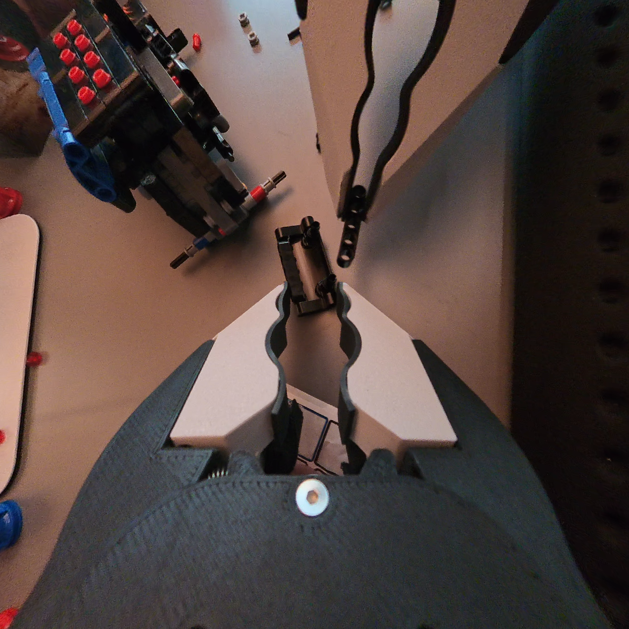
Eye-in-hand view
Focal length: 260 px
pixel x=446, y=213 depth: 147 millimetres
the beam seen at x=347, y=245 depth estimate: 119 millimetres
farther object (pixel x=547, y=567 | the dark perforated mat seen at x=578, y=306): the dark perforated mat seen at x=578, y=306
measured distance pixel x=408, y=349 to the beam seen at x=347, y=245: 55 millimetres
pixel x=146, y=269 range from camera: 191 millimetres
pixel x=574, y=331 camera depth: 109 millimetres
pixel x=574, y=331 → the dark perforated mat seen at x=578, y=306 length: 11 millimetres
